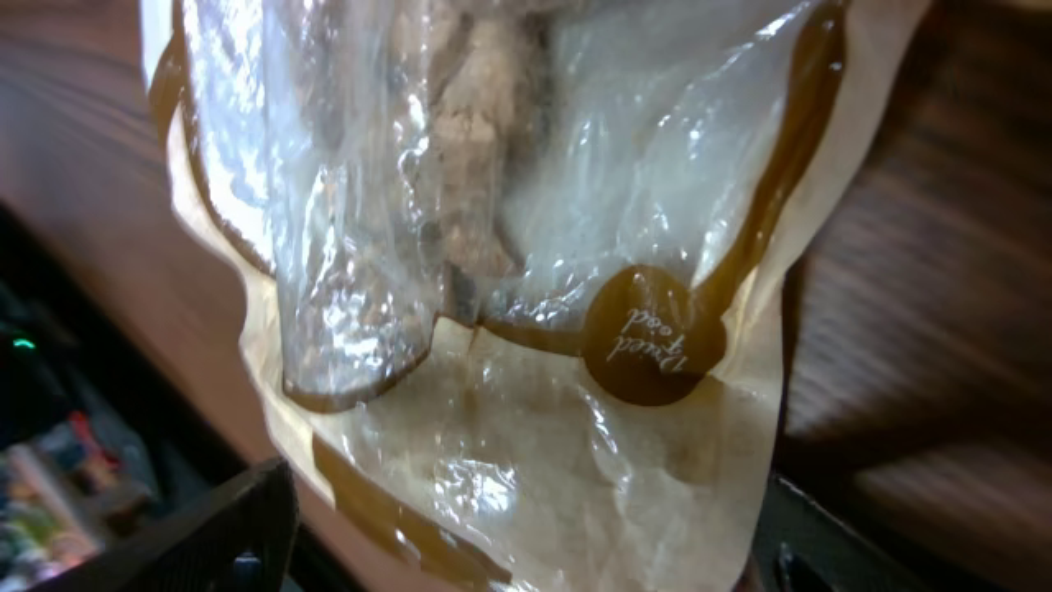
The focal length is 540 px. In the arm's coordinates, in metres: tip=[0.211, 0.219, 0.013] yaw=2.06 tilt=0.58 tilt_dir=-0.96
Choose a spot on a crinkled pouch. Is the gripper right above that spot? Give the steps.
Crinkled pouch: at (510, 188)
Going straight down, the gripper lands at: (542, 462)
Error right in the picture ≈ -0.014 m
Error up in the picture ≈ 0.047 m
Picture right, in the arm's axes = (cos(yaw), sin(yaw)) = (cos(2.06), sin(2.06)) = (-0.470, 0.883)
Picture up, in the arm's axes = (-sin(yaw), cos(yaw)) = (-0.883, -0.470)
Move = error right × picture right + error up × picture up = -0.014 × (-0.470, 0.883) + 0.047 × (-0.883, -0.470) = (-0.035, -0.034) m
Target = tip + move = (0.211, 0.219) + (-0.035, -0.034) = (0.176, 0.185) m
Distance to move = √((-0.035)² + (-0.034)²) = 0.049 m
Lined up (within 0.02 m)? 0.049 ≥ 0.02, so no
